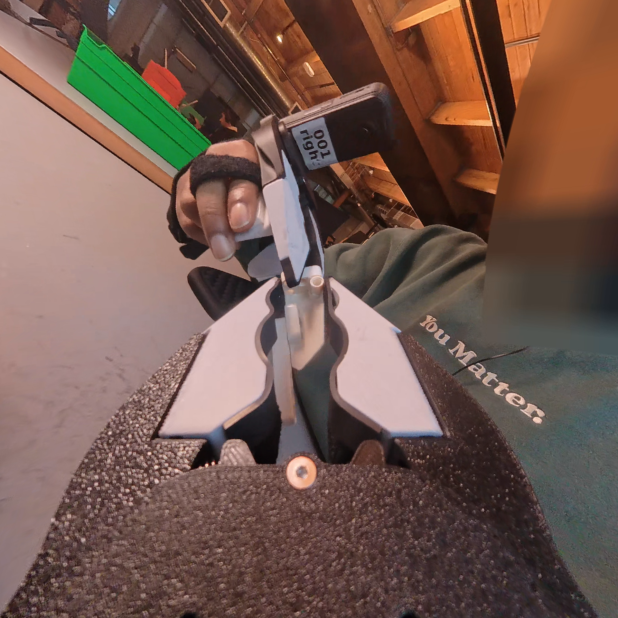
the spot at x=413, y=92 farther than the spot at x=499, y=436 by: 3530 mm
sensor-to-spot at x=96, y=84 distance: 518 mm
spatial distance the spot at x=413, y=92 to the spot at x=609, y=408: 4750 mm
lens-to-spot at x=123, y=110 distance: 551 mm
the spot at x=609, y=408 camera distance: 187 mm
